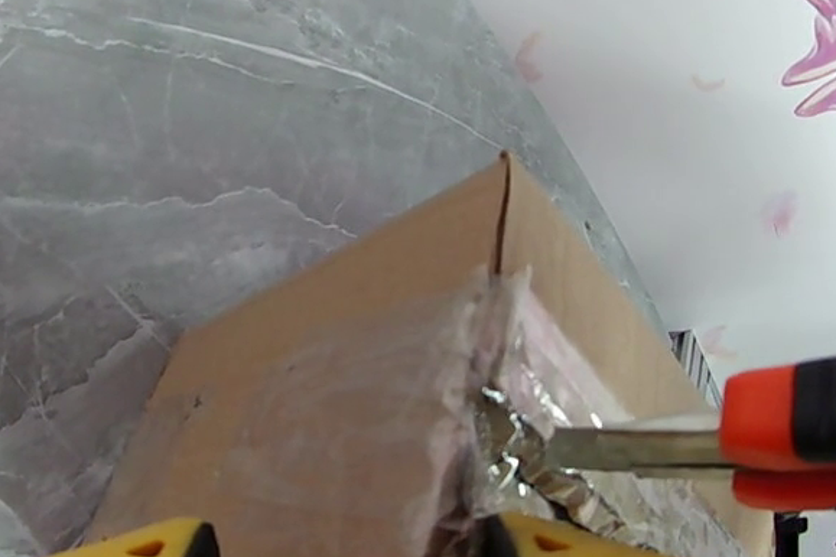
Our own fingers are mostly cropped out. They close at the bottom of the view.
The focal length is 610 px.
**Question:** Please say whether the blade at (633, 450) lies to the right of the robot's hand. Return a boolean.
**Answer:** true

